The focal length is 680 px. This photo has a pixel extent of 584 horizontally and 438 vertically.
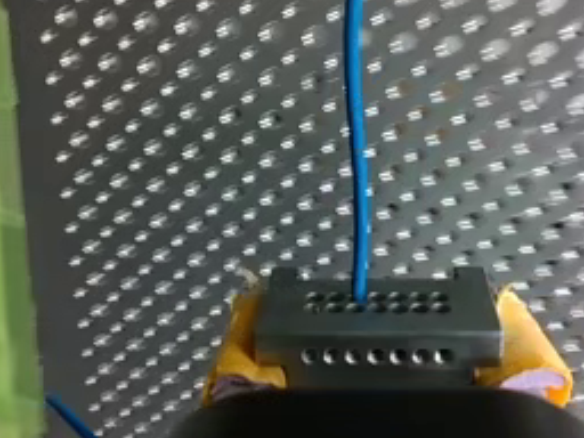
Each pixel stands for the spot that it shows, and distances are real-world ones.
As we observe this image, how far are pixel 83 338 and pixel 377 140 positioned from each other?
21.7 cm

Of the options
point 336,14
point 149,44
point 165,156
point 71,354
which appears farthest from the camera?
point 71,354

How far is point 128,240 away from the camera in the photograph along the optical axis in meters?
0.381

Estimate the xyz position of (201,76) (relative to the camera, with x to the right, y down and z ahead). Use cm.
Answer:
(-4.2, -6.7, 33.0)

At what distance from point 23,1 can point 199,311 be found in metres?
0.177

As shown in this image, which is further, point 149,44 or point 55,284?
point 55,284

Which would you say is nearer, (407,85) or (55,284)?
(407,85)

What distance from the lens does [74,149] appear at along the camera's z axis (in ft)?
1.203

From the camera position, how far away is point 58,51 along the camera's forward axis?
13.63 inches

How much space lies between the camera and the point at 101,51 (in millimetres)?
340

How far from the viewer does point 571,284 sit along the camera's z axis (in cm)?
32.2

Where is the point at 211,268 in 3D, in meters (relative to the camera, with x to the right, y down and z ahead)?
(-0.043, 0.026, 0.374)

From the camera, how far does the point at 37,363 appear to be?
1.430 ft

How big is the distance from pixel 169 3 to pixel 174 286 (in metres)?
0.152

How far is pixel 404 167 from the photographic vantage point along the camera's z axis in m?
0.321

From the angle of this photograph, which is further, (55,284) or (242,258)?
(55,284)

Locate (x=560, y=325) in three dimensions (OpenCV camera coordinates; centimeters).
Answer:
(13.4, 5.3, 33.4)

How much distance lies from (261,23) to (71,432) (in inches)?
11.47

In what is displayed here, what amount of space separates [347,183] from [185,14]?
0.107 meters

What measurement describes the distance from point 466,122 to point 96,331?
24.5 centimetres

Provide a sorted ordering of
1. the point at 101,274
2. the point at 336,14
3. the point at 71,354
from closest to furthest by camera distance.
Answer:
the point at 336,14
the point at 101,274
the point at 71,354

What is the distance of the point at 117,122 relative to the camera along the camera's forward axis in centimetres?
35.3

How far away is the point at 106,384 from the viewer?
428mm
